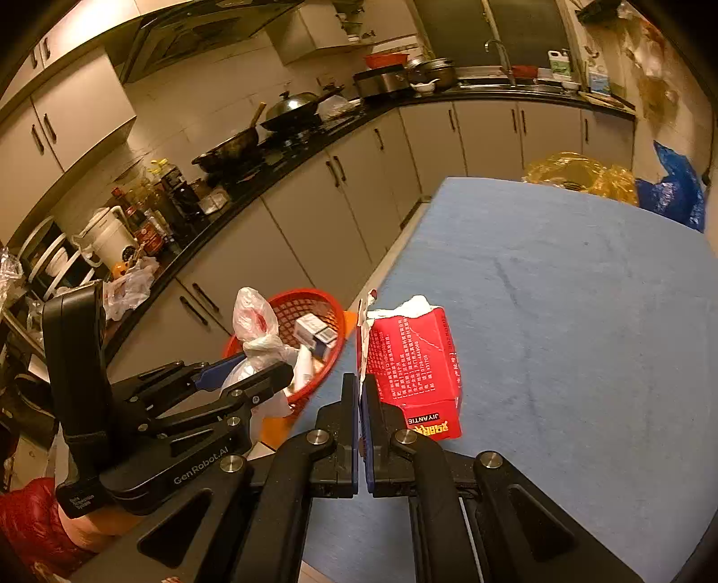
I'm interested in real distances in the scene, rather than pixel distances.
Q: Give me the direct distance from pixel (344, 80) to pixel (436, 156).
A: Roughly 98.5 cm.
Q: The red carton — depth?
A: Roughly 14.1 cm.
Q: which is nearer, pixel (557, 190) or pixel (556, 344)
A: Pixel (556, 344).
